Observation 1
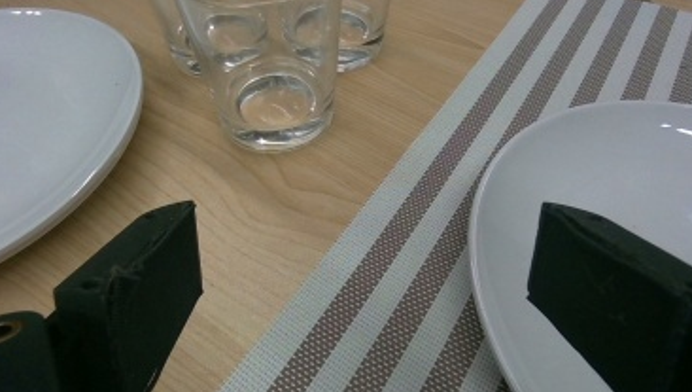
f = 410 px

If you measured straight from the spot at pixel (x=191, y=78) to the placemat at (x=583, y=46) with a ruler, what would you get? roughly 252 millimetres
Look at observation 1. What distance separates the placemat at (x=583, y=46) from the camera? roughly 273 millimetres
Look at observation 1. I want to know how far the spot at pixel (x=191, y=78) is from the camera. roughly 249 millimetres
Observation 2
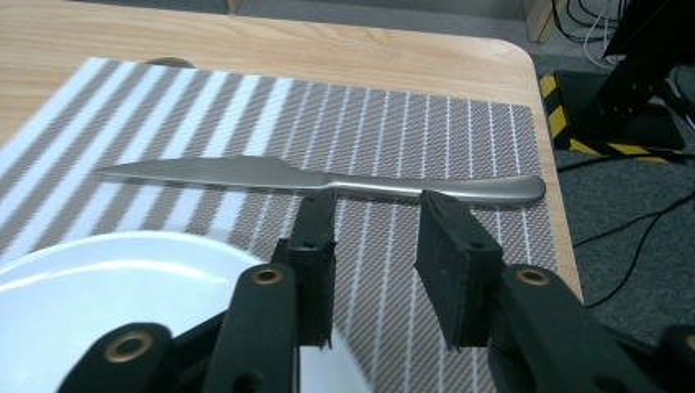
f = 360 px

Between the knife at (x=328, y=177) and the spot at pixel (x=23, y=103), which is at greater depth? the spot at pixel (x=23, y=103)
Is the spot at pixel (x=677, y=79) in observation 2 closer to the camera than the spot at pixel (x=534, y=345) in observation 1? nope
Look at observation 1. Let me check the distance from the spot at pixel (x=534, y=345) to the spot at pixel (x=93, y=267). roughly 143 millimetres
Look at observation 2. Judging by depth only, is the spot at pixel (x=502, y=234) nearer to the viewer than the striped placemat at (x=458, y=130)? yep
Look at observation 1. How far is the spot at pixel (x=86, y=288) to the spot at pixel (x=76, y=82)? roughly 223 millimetres
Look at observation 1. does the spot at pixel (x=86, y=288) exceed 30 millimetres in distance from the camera yep
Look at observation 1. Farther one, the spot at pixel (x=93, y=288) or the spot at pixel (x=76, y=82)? the spot at pixel (x=76, y=82)
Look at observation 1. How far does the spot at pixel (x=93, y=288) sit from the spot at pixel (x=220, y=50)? roughly 128 millimetres
